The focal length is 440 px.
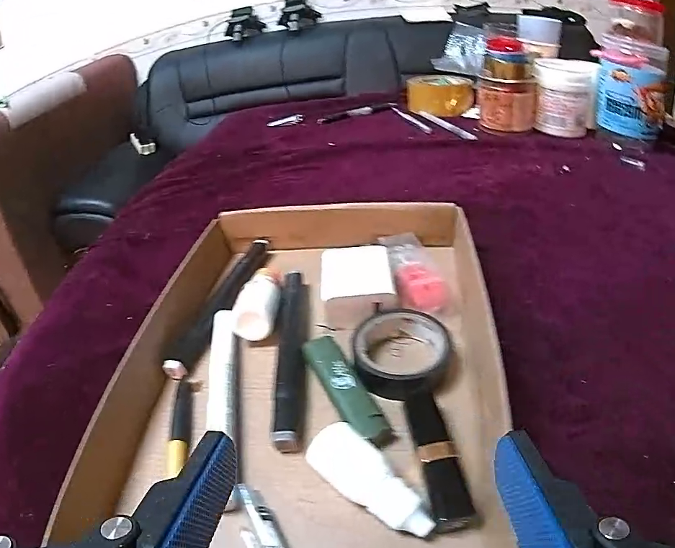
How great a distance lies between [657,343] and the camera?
237mm

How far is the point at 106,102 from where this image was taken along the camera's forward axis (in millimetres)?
1456

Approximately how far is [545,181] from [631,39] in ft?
0.862

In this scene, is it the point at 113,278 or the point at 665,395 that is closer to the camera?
the point at 665,395

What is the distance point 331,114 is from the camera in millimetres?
695

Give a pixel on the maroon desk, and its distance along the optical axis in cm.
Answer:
(611, 271), 30.3 cm

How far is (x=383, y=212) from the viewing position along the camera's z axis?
33.9 centimetres

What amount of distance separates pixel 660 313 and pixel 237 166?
19.21 inches

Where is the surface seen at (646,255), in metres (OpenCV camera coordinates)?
(0.264, -0.023, 0.315)

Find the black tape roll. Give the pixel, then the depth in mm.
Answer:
(404, 351), 260 mm

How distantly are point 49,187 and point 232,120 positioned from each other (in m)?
0.870

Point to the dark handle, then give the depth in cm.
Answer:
(442,472), 17.8 cm

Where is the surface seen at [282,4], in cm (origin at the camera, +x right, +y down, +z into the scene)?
(-22.9, -107.5, 151.6)

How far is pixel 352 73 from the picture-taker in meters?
1.442

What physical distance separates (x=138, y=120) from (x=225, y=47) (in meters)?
0.452

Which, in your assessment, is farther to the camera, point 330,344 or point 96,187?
point 96,187

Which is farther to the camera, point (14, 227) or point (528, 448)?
point (14, 227)

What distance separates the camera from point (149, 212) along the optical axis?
47.1 cm

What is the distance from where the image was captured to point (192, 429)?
0.229 metres

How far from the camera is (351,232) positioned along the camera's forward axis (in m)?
0.353

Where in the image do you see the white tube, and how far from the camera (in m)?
[370, 479], 0.171 m

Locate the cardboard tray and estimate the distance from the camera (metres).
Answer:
[475, 299], 0.258 metres

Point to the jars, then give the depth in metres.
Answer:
[565, 94], 0.509 metres
